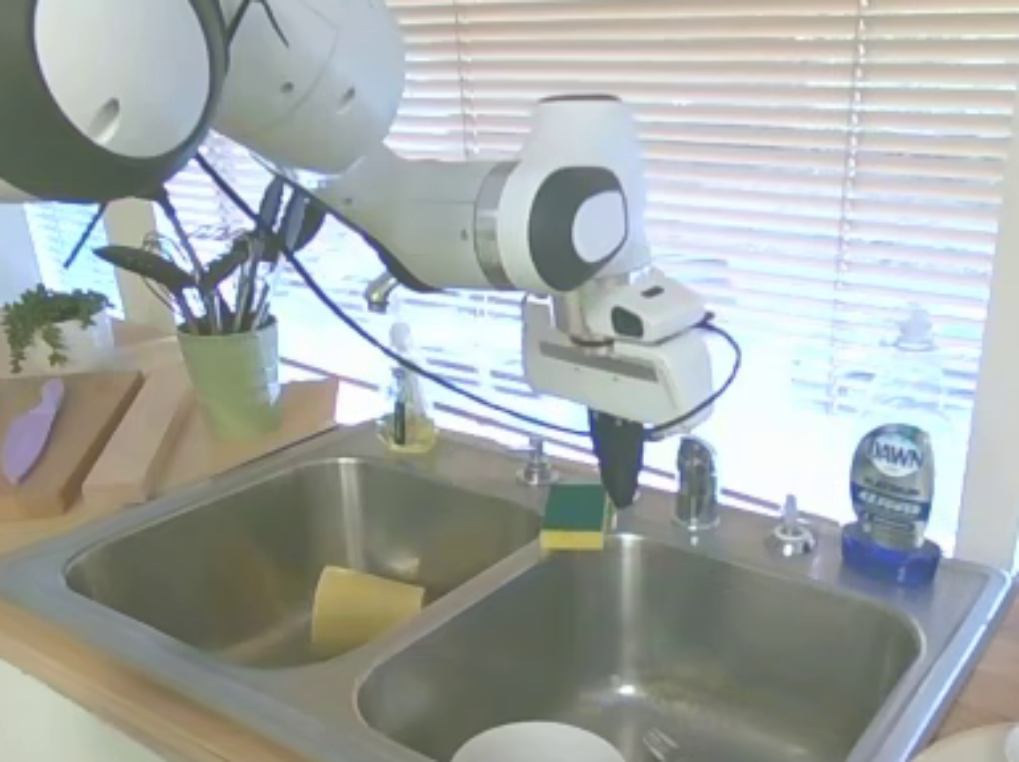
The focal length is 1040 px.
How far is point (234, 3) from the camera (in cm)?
45.5
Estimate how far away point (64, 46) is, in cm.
34.3
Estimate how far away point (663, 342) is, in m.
0.799
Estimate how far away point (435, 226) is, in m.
0.736
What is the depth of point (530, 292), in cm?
73.9
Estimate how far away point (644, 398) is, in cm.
83.5
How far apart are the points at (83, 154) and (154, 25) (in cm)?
5.2
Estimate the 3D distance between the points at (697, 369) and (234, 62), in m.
0.428
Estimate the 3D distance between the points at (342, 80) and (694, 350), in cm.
37.0
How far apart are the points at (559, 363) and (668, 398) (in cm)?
12.9
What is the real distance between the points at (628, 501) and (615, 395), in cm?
11.3
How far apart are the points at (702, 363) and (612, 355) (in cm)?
7.9
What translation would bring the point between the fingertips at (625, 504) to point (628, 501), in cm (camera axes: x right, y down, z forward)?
0.2, -0.2, -1.0
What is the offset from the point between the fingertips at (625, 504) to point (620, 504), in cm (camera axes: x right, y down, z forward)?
-0.5, 0.0, -1.3
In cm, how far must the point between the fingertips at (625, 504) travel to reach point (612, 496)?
1.7
